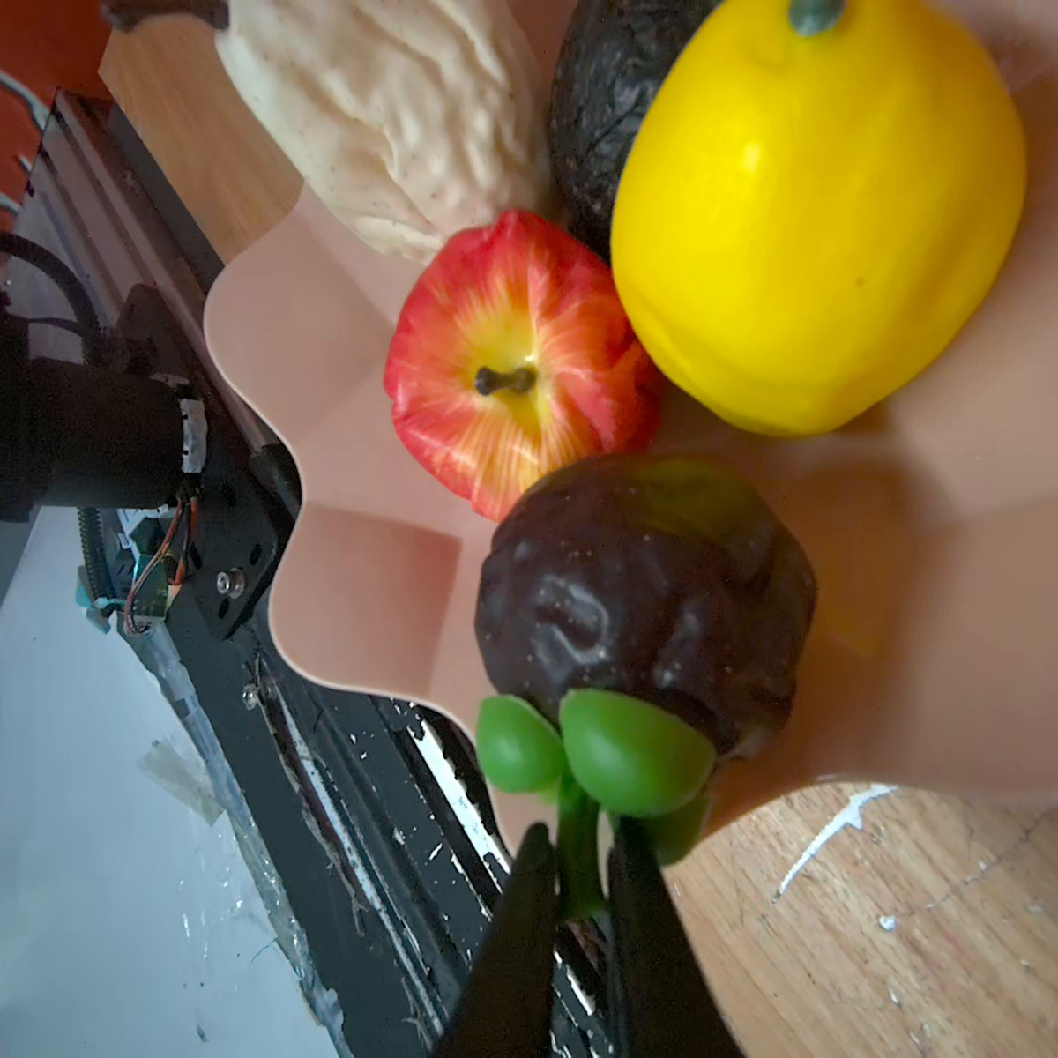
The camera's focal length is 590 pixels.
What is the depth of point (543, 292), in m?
0.13
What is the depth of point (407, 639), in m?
0.17
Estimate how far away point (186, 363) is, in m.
0.32
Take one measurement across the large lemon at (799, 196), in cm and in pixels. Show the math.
Physical size ≈ 6.3 cm
Edges: (651, 111), (983, 301)
Size in the image = √((983 − 651)² + (301 − 111)²) = 383 px
